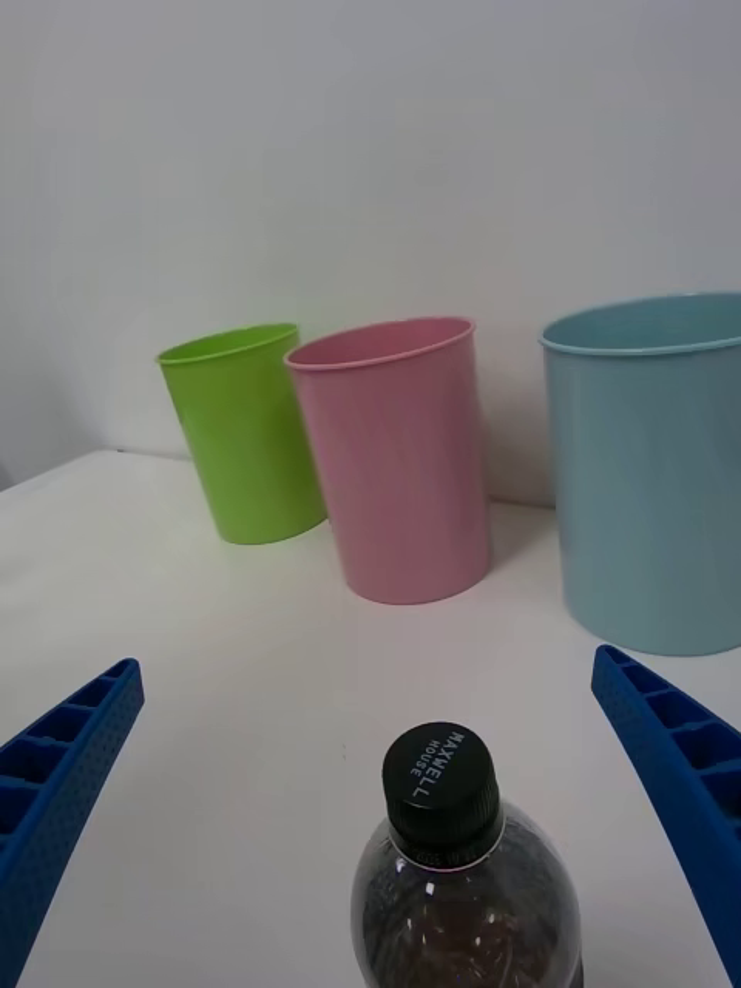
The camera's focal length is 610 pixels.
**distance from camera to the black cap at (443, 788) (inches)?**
Maybe 6.0 in.

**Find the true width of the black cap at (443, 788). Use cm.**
My estimate is 2.9 cm.

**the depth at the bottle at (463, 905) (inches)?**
Looks like 6.3 in.

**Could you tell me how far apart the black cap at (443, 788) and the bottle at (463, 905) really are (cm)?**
My estimate is 3.6 cm.

